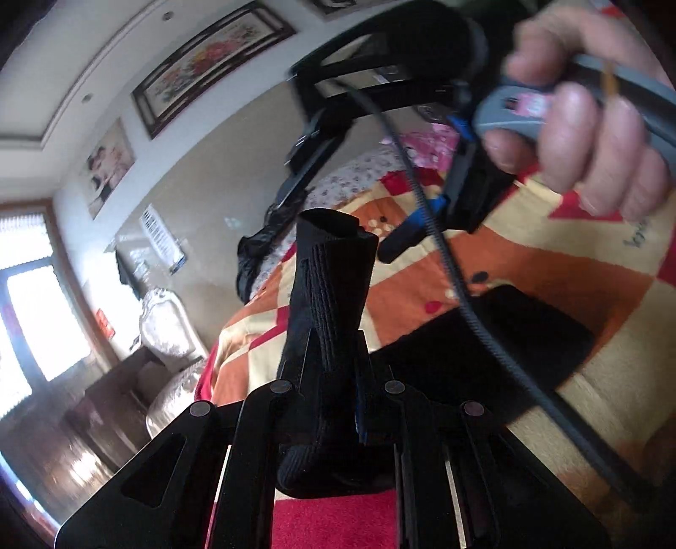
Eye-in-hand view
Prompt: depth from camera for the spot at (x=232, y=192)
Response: It's roughly 59 in from the lens.

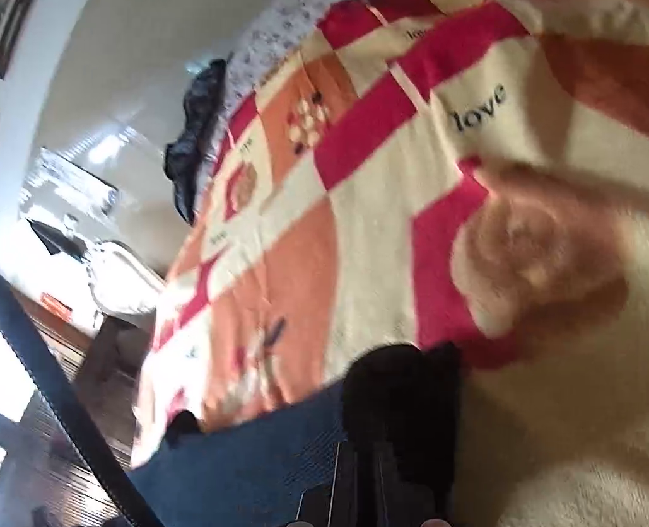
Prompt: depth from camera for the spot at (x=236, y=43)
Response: It's roughly 44 in from the lens.

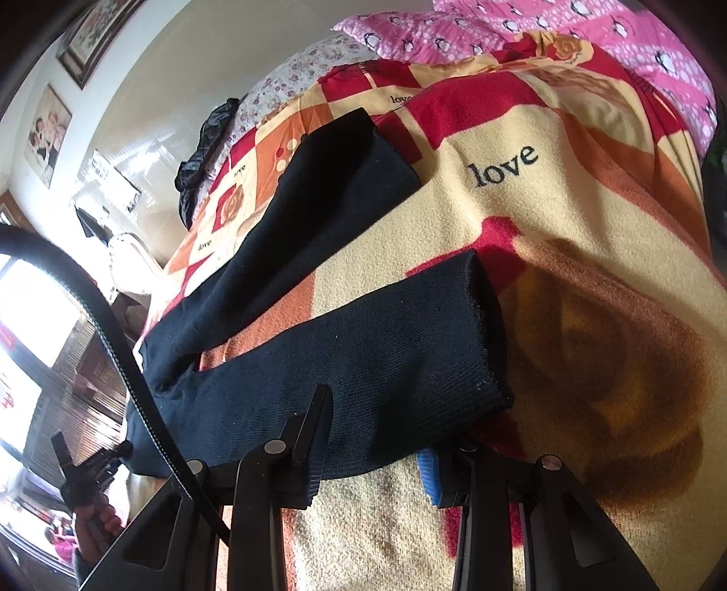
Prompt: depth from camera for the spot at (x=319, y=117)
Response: It's roughly 23 in from the lens.

